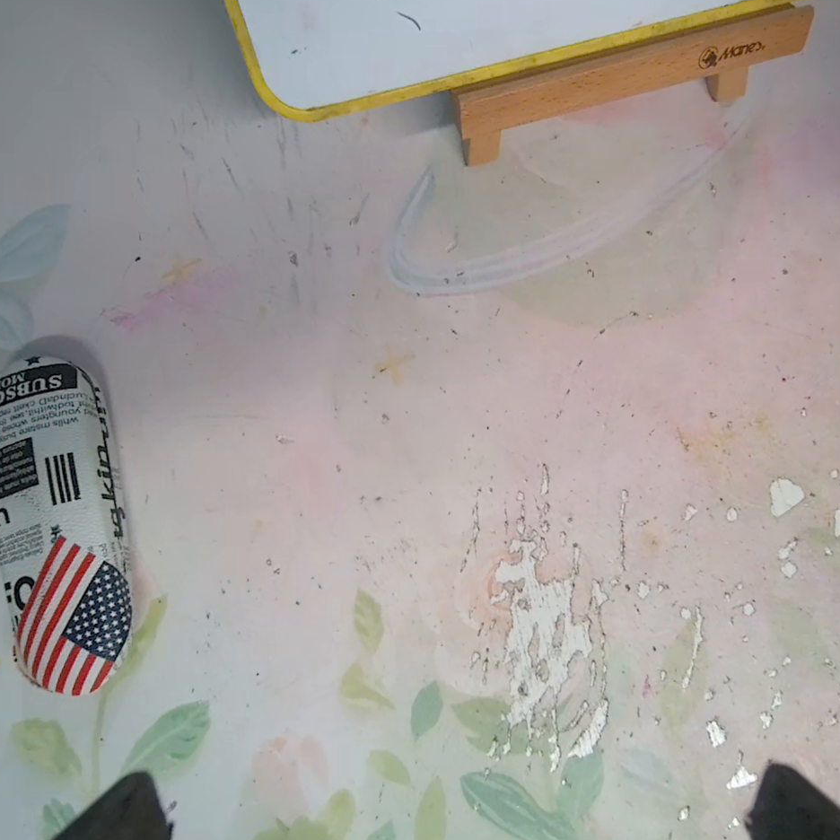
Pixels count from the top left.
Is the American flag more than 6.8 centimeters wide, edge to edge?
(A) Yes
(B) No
B
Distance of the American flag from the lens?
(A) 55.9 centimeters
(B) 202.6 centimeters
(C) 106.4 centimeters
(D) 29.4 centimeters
D
